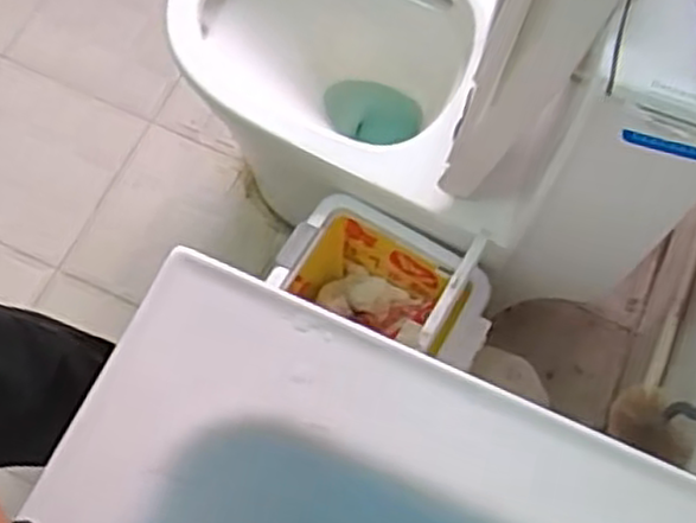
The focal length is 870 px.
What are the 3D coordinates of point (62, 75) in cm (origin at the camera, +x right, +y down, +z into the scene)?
(-51.7, -33.8, 158.5)

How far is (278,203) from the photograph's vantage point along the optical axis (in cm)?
147.6

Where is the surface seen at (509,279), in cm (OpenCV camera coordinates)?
(20.1, 2.2, 107.3)

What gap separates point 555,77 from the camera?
2.955ft

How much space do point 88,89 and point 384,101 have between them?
0.576 meters

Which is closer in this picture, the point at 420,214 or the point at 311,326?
the point at 311,326

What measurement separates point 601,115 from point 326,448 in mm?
499

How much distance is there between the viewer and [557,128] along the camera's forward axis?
0.910 m

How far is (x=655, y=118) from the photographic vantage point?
0.694 m

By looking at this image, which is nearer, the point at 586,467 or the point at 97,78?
the point at 586,467

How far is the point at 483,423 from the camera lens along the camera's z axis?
53.5 centimetres

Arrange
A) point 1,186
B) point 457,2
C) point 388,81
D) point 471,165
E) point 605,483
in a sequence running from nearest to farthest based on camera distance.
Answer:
1. point 605,483
2. point 471,165
3. point 457,2
4. point 388,81
5. point 1,186

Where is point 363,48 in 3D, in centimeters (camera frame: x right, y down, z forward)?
(2.4, -32.7, 131.9)

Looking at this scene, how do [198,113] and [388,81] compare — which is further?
[198,113]

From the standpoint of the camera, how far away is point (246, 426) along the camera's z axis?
543 mm

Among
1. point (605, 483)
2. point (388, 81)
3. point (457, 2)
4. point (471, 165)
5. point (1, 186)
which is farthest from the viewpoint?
point (1, 186)

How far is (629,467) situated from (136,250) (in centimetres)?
110.7

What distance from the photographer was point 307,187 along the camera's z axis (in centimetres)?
146.1

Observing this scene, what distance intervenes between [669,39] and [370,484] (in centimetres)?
43.2

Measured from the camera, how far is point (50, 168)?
1.534 m

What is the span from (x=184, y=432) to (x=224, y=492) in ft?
0.147

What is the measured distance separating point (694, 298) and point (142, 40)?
106.3 centimetres

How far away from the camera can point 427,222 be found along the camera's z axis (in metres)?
1.078
